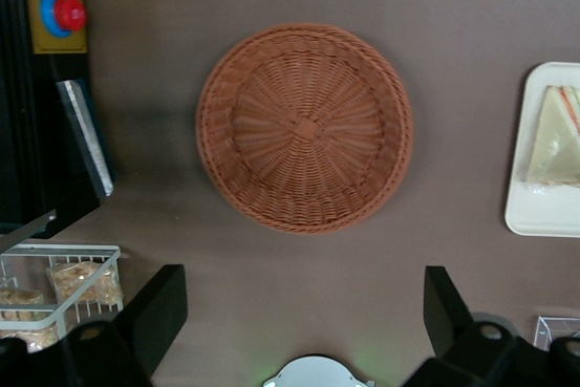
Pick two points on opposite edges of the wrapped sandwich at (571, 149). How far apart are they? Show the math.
Real size ~ 14.0 cm
Edges: (569, 184), (576, 87)
Apparent size = sqrt((576 - 569)**2 + (184 - 87)**2) = 97 px
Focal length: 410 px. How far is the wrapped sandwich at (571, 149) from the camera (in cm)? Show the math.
Depth = focal length * real size / apparent size = 410 * 14.0 / 97 = 59.2 cm
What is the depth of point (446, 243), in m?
0.650
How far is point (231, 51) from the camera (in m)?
0.525
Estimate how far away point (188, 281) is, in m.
0.683
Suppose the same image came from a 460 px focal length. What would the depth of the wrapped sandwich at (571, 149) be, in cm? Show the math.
Depth = focal length * real size / apparent size = 460 * 14.0 / 97 = 66.4 cm
